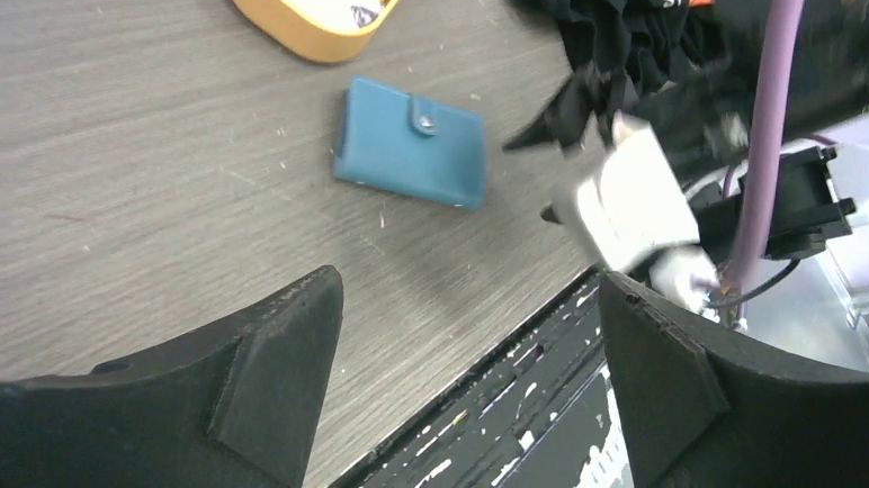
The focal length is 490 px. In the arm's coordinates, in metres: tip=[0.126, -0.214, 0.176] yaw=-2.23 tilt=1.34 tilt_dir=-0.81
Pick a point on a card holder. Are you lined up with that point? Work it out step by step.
Card holder: at (411, 143)
Going straight down, the gripper lands at: (310, 353)
Error right in the image ≈ 0.039 m
Error up in the image ≈ 0.138 m
Image right, in the arm's axes = (cos(yaw), sin(yaw)) = (cos(-2.23), sin(-2.23)) = (-0.612, -0.790)
Image up, in the arm's axes = (-sin(yaw), cos(yaw)) = (0.790, -0.612)
Move = error right × image right + error up × image up = 0.039 × (-0.612, -0.790) + 0.138 × (0.790, -0.612) = (0.085, -0.115) m
Target = tip + move = (0.126, -0.214) + (0.085, -0.115) = (0.211, -0.329) m
Length of the move = √(0.085² + (-0.115)²) = 0.143 m
Lined up (within 0.02 m)? 0.143 ≥ 0.02, so no
